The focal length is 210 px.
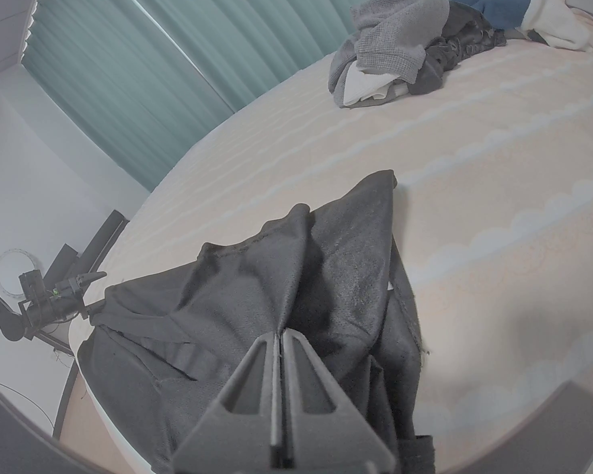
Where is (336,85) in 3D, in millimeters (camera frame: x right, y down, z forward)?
(76, -262, 309)

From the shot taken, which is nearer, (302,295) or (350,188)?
(302,295)

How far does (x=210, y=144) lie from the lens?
832 mm

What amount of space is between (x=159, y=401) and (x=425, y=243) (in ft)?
0.777

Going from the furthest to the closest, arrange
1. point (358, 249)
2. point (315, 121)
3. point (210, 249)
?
point (315, 121), point (210, 249), point (358, 249)

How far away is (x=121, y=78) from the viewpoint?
111.3 cm

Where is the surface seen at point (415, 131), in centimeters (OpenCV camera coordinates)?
(12.2, -10.3, 18.1)

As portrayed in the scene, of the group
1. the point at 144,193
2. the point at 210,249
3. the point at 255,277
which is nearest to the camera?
the point at 255,277

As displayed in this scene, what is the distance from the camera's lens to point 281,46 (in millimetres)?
1056

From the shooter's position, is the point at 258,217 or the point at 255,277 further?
the point at 258,217

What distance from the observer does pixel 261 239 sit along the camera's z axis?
0.183m

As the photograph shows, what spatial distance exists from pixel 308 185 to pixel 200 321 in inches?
6.66

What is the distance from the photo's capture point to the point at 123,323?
21.9 centimetres

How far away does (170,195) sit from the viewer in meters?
0.640

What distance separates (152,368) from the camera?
15.2 centimetres

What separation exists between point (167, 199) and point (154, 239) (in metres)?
0.247

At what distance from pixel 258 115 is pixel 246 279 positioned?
67.9 centimetres

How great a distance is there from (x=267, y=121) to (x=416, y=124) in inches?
16.86

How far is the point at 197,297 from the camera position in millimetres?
181

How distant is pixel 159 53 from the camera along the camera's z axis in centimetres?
102.6

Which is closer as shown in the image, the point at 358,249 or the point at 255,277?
the point at 358,249

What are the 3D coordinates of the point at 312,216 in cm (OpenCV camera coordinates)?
(1.3, -1.6, 16.3)

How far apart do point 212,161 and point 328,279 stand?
22.60 inches
